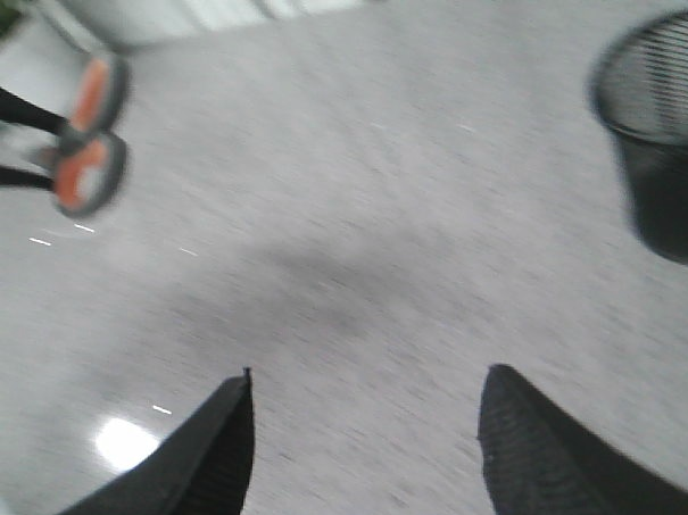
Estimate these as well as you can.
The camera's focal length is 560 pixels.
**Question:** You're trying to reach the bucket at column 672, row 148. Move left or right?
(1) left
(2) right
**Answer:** (2) right

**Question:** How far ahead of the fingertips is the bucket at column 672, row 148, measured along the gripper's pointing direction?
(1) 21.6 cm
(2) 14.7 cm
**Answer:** (2) 14.7 cm

